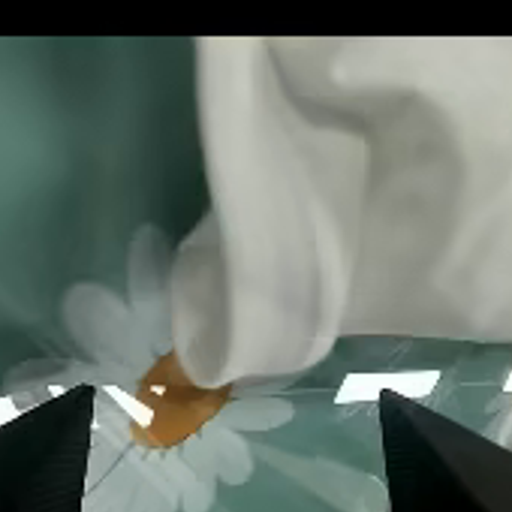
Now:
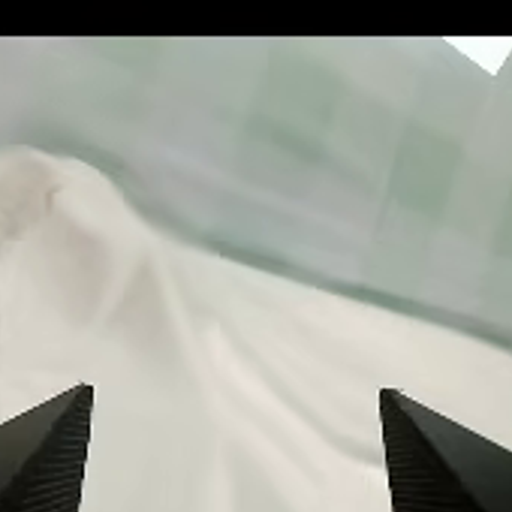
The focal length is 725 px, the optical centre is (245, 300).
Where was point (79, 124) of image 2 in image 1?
out of view
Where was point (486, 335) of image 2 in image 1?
out of view
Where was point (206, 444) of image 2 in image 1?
out of view
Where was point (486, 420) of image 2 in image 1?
out of view
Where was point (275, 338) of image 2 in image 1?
out of view
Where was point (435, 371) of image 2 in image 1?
out of view
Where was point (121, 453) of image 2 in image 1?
out of view
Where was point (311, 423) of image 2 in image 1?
out of view
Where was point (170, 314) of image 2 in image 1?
out of view
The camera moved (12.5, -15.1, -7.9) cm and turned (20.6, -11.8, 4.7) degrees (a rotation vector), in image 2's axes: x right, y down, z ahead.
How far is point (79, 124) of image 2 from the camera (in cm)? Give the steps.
In image 1: out of view, so can't triangulate
Depth ≈ 24.3 cm
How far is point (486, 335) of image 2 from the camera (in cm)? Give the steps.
In image 1: out of view, so can't triangulate
Depth ≈ 37.3 cm
